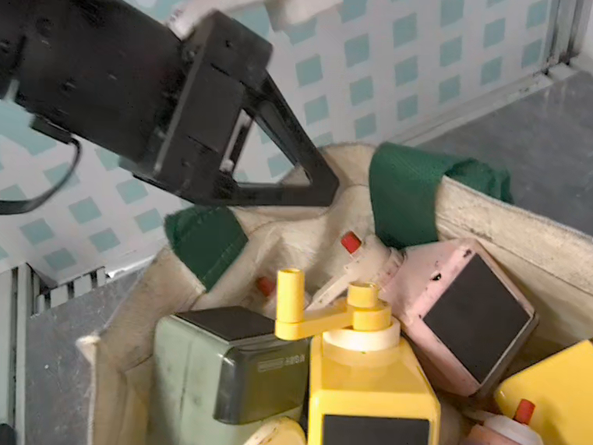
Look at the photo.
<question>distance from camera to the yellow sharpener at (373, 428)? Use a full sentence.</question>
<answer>Relative to the camera, the yellow sharpener at (373, 428) sits at a depth of 18.3 cm.</answer>
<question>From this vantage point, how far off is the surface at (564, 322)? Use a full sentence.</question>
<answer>From where the picture was taken, the surface at (564, 322) is about 25.8 cm away.</answer>
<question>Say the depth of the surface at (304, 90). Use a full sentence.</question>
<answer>Along the camera's viewing axis, the surface at (304, 90) is 63.4 cm out.</answer>
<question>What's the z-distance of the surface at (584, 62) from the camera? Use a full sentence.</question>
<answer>As far as I can tell, the surface at (584, 62) is 69.5 cm from the camera.</answer>
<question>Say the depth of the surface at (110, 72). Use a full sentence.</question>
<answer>Relative to the camera, the surface at (110, 72) sits at a depth of 21.3 cm.</answer>
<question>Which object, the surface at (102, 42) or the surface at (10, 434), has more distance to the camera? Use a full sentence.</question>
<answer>Seen from the camera, of the surface at (102, 42) and the surface at (10, 434) the further one is the surface at (10, 434).</answer>
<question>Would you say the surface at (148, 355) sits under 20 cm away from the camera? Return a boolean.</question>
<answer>False</answer>
